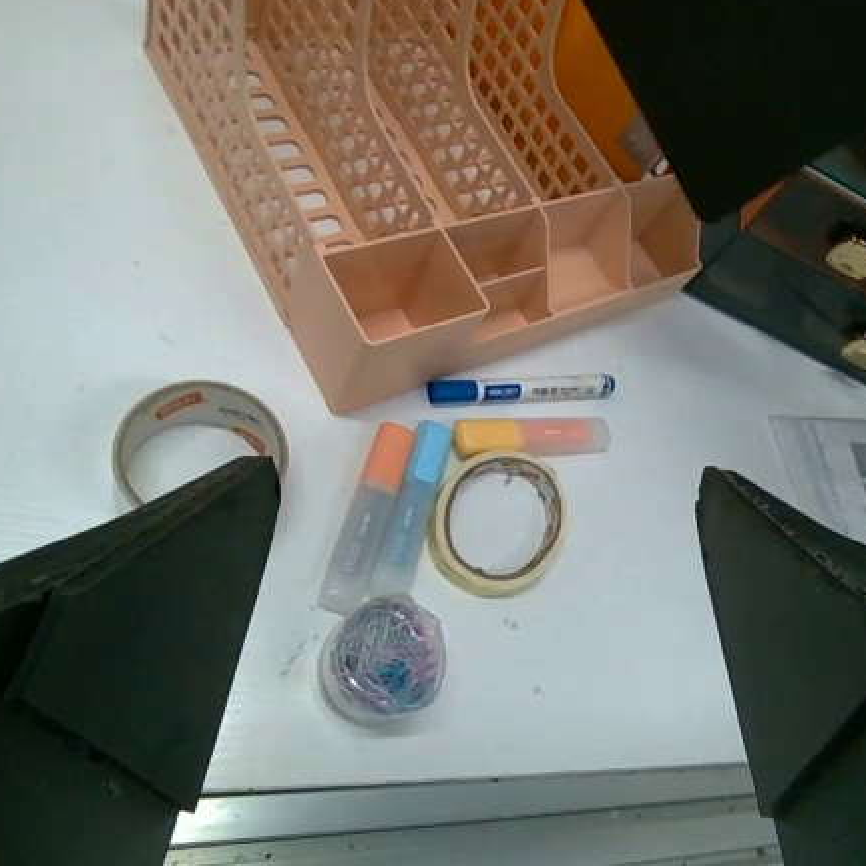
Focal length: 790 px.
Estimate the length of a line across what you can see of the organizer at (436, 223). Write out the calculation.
Physical span ≈ 27.2 cm
Edge pixels: (219, 192), (553, 37)
Span in pixels = √((553 - 219)² + (192 - 37)²) = 368 px
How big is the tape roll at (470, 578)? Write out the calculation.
Physical span ≈ 9.4 cm
Edge pixels: (498, 450), (498, 596)
Span in pixels = 596 - 450 = 146 px
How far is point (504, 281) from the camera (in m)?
0.52
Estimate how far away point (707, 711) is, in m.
0.49
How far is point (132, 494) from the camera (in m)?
0.38
